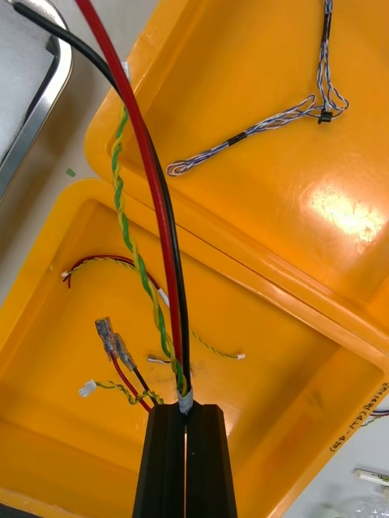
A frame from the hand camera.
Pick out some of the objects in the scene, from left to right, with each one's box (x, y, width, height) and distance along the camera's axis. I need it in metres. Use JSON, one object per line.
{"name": "orange plastic tray", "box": [0, 180, 389, 338], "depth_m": 0.367}
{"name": "metal tray", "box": [0, 0, 72, 202], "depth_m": 0.233}
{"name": "orange plastic tray", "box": [86, 0, 303, 351], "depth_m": 0.308}
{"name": "blue and white cable", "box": [166, 0, 183, 176], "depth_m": 0.286}

